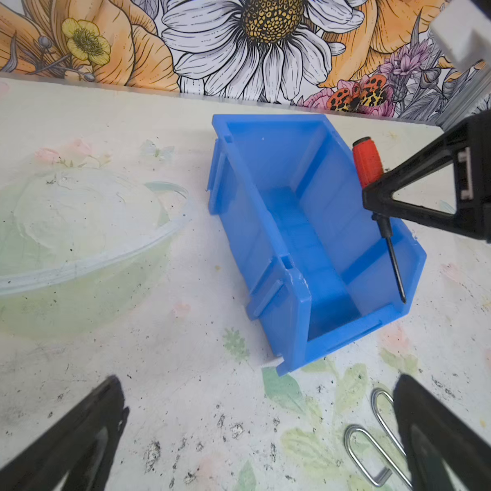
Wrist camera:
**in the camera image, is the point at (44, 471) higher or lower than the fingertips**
The point at (44, 471) is lower in the camera image.

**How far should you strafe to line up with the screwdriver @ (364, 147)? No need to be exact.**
Close to 3 inches right.

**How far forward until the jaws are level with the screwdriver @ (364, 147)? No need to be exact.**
Looks like 6 inches.

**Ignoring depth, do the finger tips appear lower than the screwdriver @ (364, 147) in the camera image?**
Yes.

